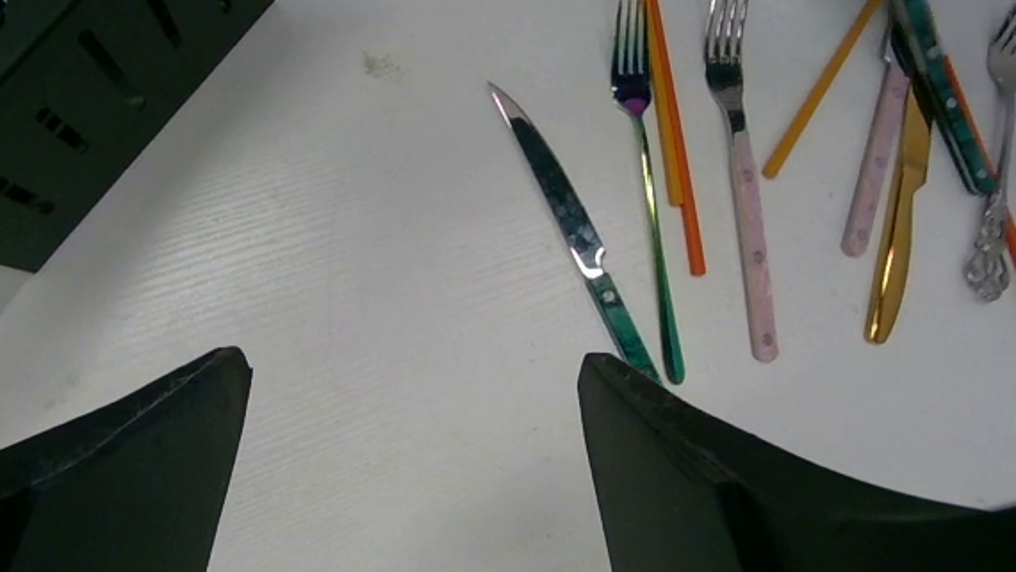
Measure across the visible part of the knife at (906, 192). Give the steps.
Real size ≈ 14.3 cm
Endpoints: (878, 343), (922, 110)
Size in pixels = √((922 − 878)² + (343 − 110)²) = 237 px
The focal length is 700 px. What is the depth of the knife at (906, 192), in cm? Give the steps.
Distance = focal length × real size / size in pixels = 700 × 14.3 / 237 = 42.2 cm
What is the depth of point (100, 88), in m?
0.28
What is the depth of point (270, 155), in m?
0.36
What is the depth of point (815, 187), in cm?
40.0
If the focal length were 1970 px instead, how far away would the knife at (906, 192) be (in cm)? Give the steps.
Distance = focal length × real size / size in pixels = 1970 × 14.3 / 237 = 118.9 cm
